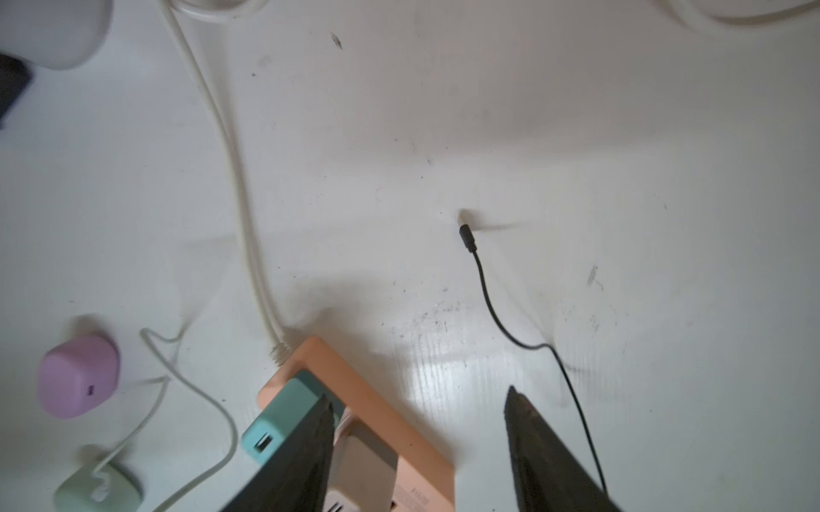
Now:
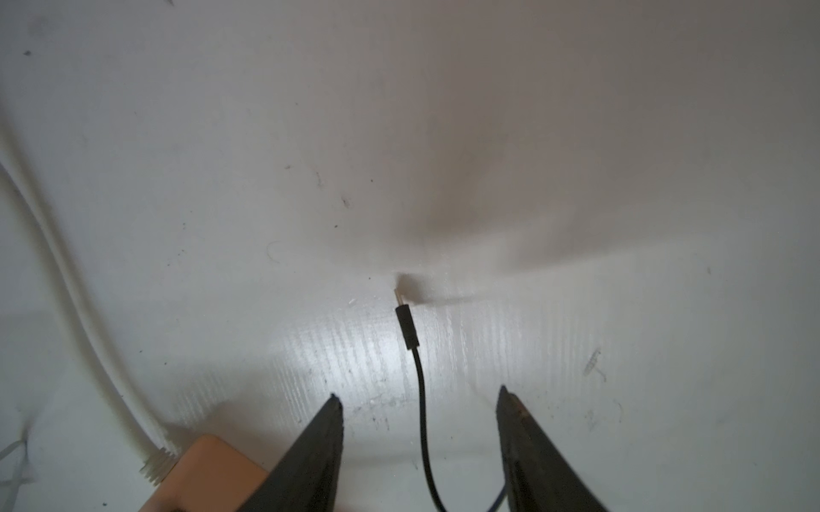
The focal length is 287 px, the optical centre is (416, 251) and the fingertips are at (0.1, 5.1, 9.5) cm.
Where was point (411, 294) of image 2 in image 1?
[469, 222]
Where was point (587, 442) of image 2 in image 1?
[592, 341]
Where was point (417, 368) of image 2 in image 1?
[477, 263]
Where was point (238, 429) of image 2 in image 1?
[337, 331]
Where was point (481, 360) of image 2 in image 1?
[516, 273]
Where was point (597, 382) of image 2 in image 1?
[597, 291]
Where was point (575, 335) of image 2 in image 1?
[581, 256]
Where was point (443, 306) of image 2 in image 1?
[491, 232]
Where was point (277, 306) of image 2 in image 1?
[376, 234]
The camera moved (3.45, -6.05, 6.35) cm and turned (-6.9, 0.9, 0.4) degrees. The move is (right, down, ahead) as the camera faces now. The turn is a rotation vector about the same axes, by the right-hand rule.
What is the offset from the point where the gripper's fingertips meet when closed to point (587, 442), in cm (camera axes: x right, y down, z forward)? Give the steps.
In image 1: (592, 341)
Lens distortion: small
Without the rotation = (592, 341) rotated by (6.9, -0.9, -0.4) degrees = (581, 302)
Shift in y = 302 - 442 = -140 px
Pixels from centre = 302 - 251 = 51 px
Depth = (focal length * move down - pixels from centre * move ahead) / shift = (287 * (-6.05) - 51 * 6.35) / (-140) = (-1736.35 - 323.85) / (-140) = -2060.2 / (-140) = 14.7 cm
Right of the camera: about 8.7 cm
Down from the camera: about 9.2 cm
Offset = (right, down, depth) - fingertips = (8.7, 9.2, 14.7) - (0.1, 5.1, 9.5) = (8.6, 4.1, 5.2) cm
Would closing now pinch that exact spot? no
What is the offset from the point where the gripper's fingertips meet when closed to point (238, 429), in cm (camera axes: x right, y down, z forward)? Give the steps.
In image 1: (337, 331)
Lens distortion: small
Without the rotation = (337, 331) rotated by (6.9, -0.9, -0.4) degrees = (335, 296)
Shift in y = 296 - 429 = -133 px
Pixels from centre = 296 - 251 = 45 px
Depth = (focal length * move down - pixels from centre * move ahead) / shift = (287 * (-6.05) - 45 * 6.35) / (-133) = (-1736.35 - 285.75) / (-133) = -2022.1 / (-133) = 15.2 cm
Right of the camera: about -9.4 cm
Down from the camera: about 8.8 cm
Offset = (right, down, depth) - fingertips = (-9.4, 8.8, 15.2) - (0.1, 5.1, 9.5) = (-9.5, 3.7, 5.7) cm
Would closing now pinch that exact spot? no
